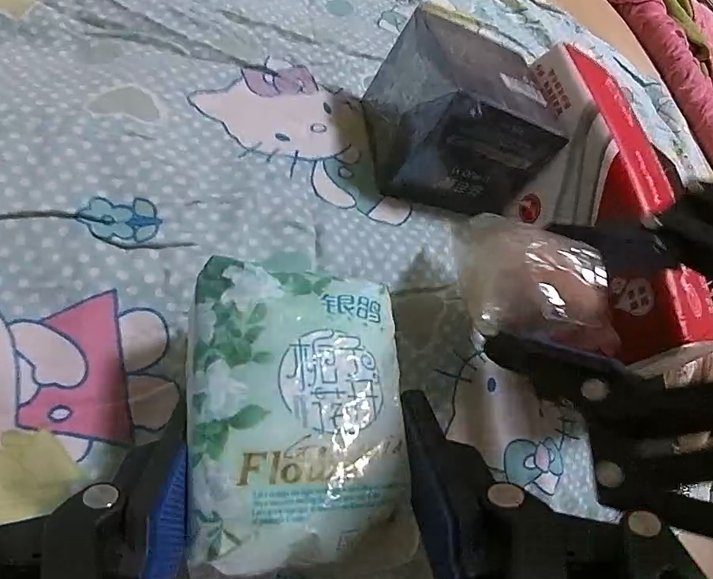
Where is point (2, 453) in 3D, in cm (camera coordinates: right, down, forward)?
(-9.8, 4.7, 10.4)

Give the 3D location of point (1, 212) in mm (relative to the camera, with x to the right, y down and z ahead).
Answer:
(-115, -25, 125)

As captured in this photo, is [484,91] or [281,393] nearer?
[281,393]

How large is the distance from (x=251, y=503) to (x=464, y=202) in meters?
0.198

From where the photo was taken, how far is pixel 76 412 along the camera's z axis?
0.121 m

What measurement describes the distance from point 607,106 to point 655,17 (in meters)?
0.911

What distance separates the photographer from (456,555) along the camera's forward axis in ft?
0.225

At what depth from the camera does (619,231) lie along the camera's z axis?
0.546 feet

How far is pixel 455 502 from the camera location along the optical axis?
7.8 cm

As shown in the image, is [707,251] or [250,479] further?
[707,251]

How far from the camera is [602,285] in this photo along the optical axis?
173 millimetres

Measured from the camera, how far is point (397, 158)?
225 millimetres

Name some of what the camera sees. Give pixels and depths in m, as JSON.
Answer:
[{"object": "tissue pack", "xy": [295, 422], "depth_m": 0.097}, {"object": "sheet", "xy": [11, 138], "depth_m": 0.134}, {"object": "puff", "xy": [539, 288], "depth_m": 0.169}]

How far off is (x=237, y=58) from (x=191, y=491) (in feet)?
0.655

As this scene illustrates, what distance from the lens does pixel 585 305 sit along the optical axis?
16.9 cm

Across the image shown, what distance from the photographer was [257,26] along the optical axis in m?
0.230

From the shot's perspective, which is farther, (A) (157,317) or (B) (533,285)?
(B) (533,285)

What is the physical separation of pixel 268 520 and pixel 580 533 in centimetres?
5.9
